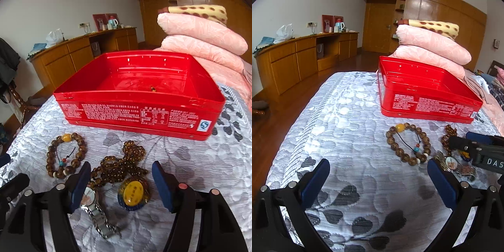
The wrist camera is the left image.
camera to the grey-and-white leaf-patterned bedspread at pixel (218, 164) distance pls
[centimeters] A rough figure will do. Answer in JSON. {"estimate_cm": 12}
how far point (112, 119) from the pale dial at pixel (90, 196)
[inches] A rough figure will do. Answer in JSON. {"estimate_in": 4}
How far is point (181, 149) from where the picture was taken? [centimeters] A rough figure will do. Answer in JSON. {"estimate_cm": 14}
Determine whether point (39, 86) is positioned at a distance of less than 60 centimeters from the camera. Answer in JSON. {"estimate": false}
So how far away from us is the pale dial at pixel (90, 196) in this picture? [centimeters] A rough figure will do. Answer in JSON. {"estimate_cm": 11}
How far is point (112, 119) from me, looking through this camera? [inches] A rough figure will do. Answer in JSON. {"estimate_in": 6}
